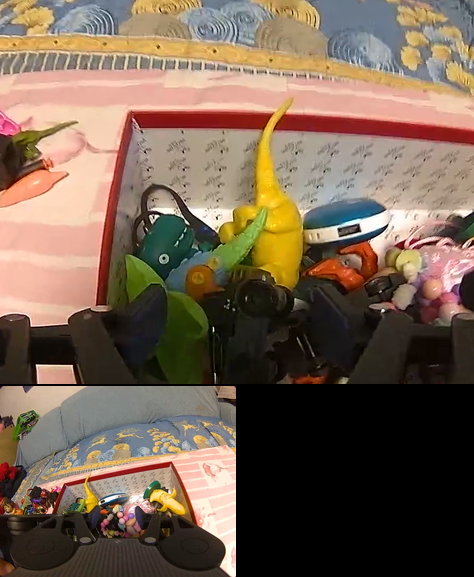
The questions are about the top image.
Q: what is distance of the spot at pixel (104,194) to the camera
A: Approx. 0.313 m.
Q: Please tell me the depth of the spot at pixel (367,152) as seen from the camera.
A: Approx. 0.258 m.
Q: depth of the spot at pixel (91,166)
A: Approx. 0.326 m.
